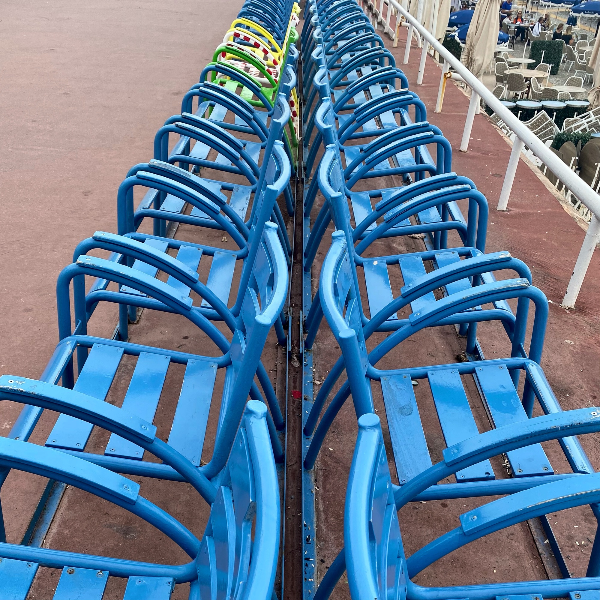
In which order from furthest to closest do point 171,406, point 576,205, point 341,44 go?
point 576,205 → point 341,44 → point 171,406

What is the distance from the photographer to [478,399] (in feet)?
7.75

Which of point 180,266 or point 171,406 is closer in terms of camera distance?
point 180,266

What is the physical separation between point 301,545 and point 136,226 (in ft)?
4.71

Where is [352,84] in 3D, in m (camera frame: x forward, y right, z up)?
(3.79, 0.34, 1.40)

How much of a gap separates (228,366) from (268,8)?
5.51 m

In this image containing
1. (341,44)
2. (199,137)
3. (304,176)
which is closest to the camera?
(199,137)

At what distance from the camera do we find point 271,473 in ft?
2.81

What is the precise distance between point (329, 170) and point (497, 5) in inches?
431

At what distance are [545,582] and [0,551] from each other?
1.17 meters

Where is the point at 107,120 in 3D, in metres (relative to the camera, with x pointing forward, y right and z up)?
(5.13, -1.68, 1.57)

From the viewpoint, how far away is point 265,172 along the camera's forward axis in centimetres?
222

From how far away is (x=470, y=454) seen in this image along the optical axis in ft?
4.22

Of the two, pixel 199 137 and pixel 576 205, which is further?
pixel 576 205

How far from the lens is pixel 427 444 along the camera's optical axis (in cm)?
193

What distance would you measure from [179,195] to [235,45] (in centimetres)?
285

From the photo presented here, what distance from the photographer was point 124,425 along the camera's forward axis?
1317 millimetres

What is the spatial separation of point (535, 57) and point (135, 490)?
20452 millimetres

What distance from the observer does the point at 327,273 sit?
4.55ft

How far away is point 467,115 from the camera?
16.5ft

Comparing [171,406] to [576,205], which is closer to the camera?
[171,406]

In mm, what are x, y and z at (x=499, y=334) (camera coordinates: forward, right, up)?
(2754, 939, -164)

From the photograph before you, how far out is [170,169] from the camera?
2.35 metres
